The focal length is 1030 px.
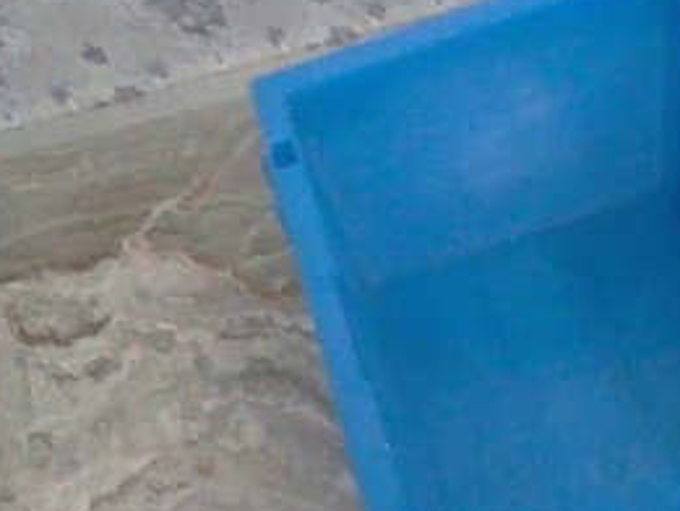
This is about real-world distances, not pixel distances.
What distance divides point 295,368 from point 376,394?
5.67 inches

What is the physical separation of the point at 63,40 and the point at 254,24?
93 millimetres

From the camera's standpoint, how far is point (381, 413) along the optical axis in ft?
0.867

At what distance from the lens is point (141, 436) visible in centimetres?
41.4

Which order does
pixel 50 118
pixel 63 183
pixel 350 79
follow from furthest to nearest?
pixel 50 118, pixel 63 183, pixel 350 79

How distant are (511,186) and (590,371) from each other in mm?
78

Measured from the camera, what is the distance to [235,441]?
0.401m

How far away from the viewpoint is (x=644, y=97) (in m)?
0.374

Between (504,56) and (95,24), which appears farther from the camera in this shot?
(95,24)

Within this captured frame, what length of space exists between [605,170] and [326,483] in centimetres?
16.2

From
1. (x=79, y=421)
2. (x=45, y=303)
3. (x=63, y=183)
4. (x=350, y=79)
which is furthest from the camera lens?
(x=63, y=183)

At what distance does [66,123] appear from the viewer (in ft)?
1.816

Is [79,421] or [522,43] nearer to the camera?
[522,43]

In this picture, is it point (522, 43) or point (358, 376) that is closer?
point (358, 376)

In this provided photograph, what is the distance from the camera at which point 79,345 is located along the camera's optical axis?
450 mm

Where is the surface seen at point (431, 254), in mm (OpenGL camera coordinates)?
(37, 0, -415)

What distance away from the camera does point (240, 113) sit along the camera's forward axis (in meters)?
0.510

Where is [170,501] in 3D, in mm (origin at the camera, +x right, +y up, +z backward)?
(-65, -95, -392)

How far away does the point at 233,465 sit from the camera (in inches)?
15.53

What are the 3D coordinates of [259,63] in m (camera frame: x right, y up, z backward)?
(-0.040, 0.096, -0.545)

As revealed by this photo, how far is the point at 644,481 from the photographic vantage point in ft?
1.127

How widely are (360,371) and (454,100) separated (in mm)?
125

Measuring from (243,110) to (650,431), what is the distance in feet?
0.843
